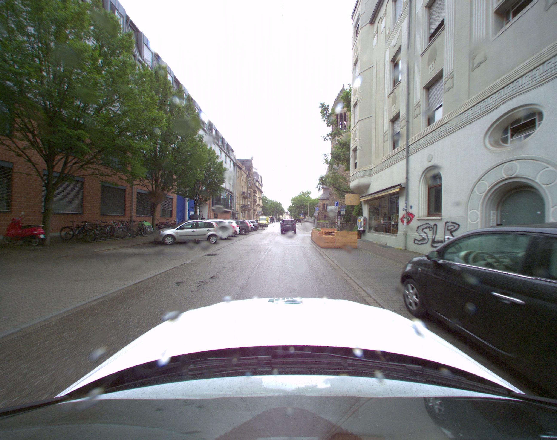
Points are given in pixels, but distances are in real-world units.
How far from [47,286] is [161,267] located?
251cm

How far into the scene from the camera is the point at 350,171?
57.7 feet

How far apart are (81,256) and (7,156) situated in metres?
7.84

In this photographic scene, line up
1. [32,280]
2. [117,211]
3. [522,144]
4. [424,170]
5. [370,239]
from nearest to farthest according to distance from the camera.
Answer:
[32,280] → [522,144] → [424,170] → [370,239] → [117,211]

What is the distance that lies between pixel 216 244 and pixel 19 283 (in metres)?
8.69

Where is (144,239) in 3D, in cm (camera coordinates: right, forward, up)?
(-903, 1368, -132)

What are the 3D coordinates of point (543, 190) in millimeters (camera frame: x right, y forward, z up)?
(6079, 4856, 647)

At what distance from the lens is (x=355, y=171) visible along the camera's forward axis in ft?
52.9

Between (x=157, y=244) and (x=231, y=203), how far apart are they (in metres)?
37.0

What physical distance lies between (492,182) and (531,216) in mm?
1246

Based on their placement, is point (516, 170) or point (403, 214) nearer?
point (516, 170)

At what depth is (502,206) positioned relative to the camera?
6.17m

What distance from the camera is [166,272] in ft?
20.9

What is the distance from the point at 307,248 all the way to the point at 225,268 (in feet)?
18.5

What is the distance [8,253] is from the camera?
24.4ft

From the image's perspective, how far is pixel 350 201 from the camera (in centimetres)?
1696

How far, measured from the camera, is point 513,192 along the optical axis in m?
5.81

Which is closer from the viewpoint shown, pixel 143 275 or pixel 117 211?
pixel 143 275

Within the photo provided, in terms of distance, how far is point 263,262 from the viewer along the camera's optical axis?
25.3 ft

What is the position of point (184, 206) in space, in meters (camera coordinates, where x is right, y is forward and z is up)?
(-13.87, 29.57, 1.77)

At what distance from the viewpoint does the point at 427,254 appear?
108 inches

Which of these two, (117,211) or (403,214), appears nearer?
(403,214)

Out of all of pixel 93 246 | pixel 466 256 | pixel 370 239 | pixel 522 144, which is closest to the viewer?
pixel 466 256
